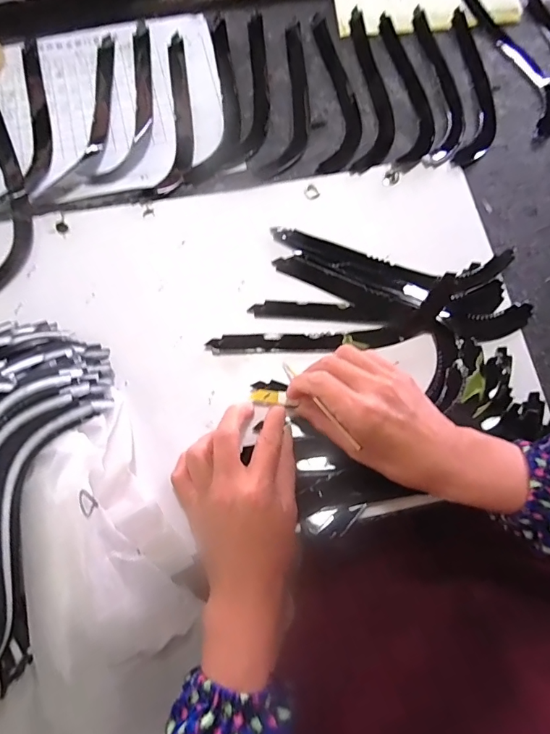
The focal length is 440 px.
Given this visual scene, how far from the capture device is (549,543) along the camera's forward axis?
0.29 m

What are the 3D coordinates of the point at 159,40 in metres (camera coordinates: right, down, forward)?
(-0.127, -0.361, 0.480)

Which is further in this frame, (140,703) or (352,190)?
(352,190)

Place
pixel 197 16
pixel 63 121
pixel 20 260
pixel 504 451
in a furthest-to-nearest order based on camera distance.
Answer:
pixel 197 16 → pixel 63 121 → pixel 20 260 → pixel 504 451

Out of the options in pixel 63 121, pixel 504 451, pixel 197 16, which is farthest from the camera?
pixel 197 16

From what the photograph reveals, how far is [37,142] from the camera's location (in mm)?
435

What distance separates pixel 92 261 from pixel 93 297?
3.7 centimetres

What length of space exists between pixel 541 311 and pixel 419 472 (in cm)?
21.6

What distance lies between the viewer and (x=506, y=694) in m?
0.32

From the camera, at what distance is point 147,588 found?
1.036 feet

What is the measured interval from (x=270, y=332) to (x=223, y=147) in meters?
0.21

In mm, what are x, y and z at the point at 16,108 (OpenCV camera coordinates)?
(-264, -263, 444)

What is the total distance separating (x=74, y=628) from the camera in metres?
0.29

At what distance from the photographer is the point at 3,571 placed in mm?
299

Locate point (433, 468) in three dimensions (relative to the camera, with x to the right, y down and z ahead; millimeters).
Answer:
(108, 69, 296)

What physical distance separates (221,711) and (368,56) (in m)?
0.62

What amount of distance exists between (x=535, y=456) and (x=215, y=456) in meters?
0.22

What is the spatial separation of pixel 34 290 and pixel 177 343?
13.9 cm

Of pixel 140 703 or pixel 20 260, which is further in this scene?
pixel 20 260

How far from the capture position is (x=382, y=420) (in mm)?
287

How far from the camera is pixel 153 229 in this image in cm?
41.1

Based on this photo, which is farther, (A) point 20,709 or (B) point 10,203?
(B) point 10,203

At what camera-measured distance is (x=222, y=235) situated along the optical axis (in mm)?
412
